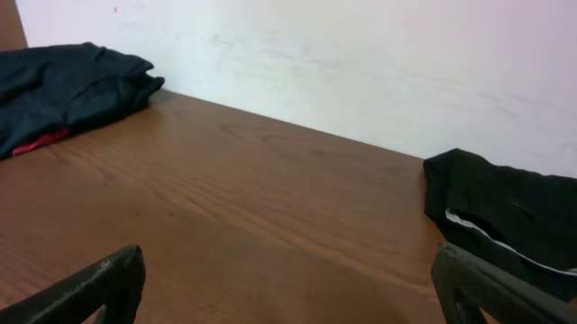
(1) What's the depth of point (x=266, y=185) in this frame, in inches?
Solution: 17.0 in
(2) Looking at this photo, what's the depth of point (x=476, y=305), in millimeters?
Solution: 74 mm
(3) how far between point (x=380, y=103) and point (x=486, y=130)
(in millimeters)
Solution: 193 mm
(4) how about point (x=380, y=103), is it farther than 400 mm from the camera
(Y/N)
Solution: Y
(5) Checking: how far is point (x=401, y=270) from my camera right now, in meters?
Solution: 0.325 m
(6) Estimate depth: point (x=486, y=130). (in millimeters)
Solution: 527 mm
